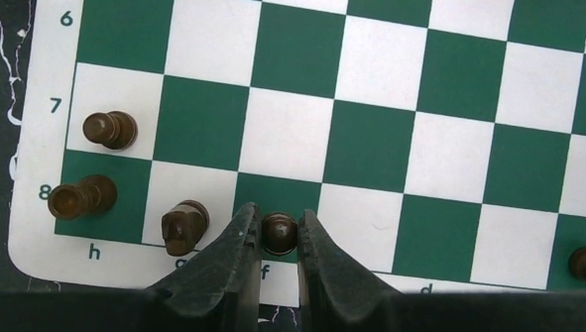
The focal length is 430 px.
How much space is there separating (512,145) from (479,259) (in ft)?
0.18

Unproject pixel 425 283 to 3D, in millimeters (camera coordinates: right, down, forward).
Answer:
(60, 53, 195)

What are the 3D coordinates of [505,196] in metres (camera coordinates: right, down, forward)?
(0.096, 0.014, 0.195)

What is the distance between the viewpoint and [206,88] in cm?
18.3

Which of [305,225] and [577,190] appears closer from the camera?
[305,225]

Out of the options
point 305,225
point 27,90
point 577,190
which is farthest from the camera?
point 577,190

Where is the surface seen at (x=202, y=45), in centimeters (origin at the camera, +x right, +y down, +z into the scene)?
(-3.8, -5.2, 18.2)

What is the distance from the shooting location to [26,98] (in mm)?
178

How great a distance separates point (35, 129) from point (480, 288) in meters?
0.21

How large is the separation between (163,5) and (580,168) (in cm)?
20.0

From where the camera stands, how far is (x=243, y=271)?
0.292ft

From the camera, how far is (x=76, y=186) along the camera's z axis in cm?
15.2

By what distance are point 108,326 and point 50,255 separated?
17.7 centimetres

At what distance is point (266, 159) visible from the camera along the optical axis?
18.6 cm

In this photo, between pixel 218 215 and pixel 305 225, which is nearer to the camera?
pixel 305 225

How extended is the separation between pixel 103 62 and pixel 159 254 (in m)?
0.09

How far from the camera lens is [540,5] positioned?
192 mm

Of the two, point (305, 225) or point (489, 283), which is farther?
point (489, 283)

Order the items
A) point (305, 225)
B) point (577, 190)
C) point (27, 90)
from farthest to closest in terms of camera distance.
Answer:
1. point (577, 190)
2. point (27, 90)
3. point (305, 225)

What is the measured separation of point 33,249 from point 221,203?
0.08 metres

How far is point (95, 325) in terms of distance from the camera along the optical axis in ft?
0.10

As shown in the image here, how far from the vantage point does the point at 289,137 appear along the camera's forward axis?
18.7 cm

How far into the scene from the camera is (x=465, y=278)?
0.20m
